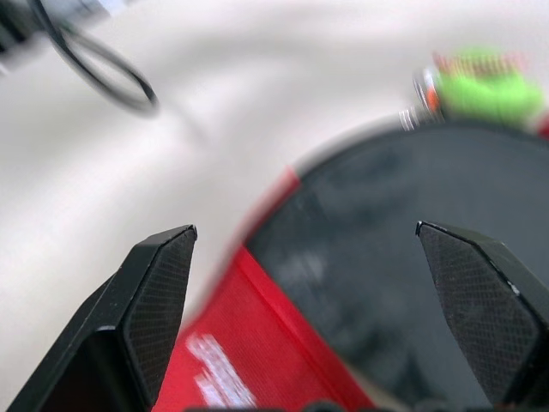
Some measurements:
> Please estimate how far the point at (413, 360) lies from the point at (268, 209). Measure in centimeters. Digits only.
11
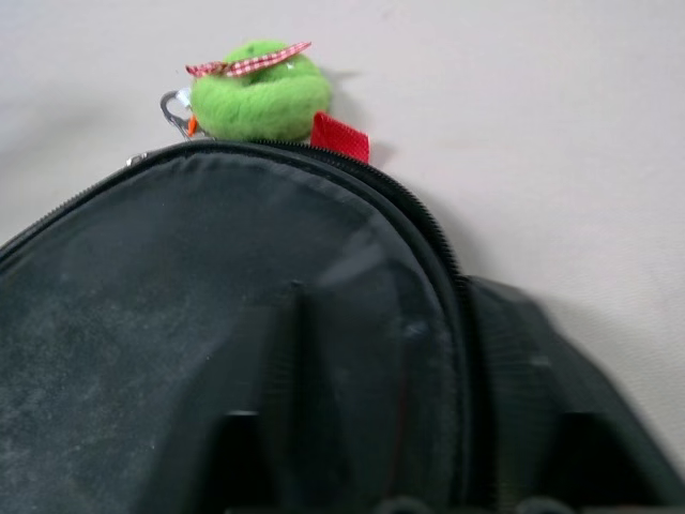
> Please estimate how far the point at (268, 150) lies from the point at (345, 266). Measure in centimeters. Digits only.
5
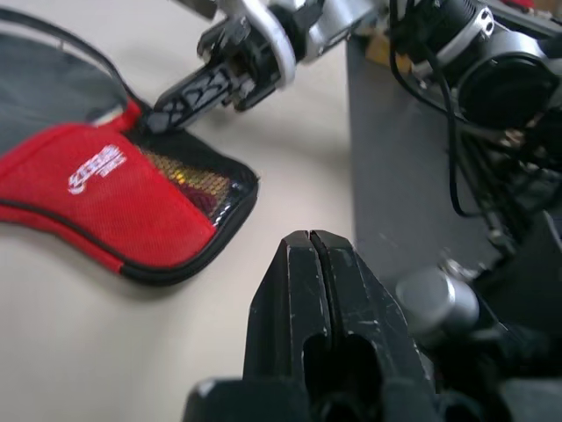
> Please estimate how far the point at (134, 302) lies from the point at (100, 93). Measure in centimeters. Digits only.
17
